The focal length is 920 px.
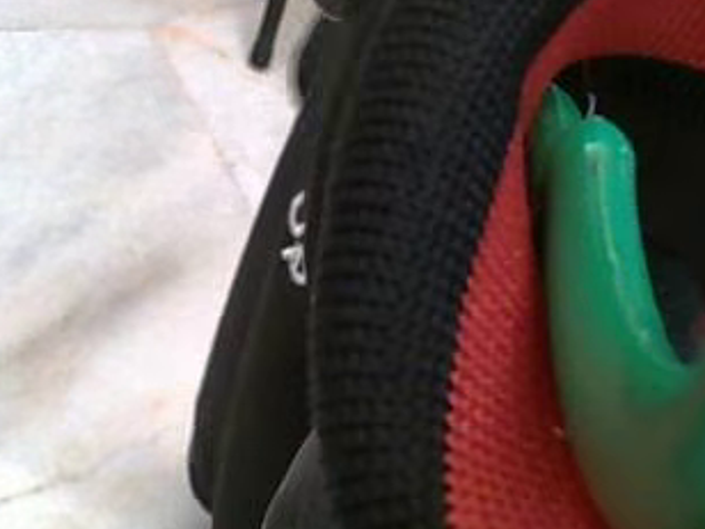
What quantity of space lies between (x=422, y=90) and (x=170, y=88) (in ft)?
3.156

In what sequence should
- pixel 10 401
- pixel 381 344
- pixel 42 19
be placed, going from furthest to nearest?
pixel 42 19 > pixel 10 401 > pixel 381 344

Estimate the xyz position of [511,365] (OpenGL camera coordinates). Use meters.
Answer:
(0.012, -0.008, -0.068)

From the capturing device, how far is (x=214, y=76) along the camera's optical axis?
1016mm

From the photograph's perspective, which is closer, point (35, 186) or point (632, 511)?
point (632, 511)

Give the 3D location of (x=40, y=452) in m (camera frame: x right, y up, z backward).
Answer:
(-0.251, -0.153, -0.769)

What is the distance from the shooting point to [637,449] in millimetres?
69

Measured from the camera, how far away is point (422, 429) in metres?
0.066

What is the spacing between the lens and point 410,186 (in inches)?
2.56

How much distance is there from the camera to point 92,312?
0.844 metres

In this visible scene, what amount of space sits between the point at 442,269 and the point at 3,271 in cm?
83.9

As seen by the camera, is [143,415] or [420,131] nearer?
[420,131]

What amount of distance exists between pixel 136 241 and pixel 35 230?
0.089 meters

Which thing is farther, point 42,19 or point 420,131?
point 42,19

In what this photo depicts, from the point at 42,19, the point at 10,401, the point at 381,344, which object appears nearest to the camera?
the point at 381,344

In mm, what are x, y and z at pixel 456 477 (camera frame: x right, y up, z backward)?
(8, -16, -67)

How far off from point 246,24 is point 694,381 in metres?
1.048

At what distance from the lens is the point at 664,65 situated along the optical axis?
85 mm

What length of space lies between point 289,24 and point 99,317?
16.99 inches

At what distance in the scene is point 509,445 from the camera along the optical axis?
0.223 feet

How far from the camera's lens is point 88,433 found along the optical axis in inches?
31.02

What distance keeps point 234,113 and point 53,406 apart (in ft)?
1.210

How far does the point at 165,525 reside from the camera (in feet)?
2.502
